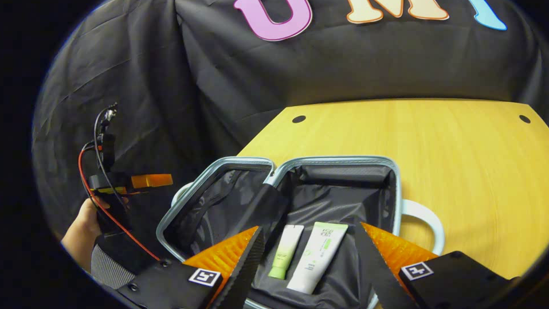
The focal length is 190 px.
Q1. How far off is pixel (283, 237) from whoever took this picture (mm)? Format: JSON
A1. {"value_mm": 307}

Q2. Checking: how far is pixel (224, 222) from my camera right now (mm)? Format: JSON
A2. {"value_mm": 366}

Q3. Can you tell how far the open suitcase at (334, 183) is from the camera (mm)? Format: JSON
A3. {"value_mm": 362}

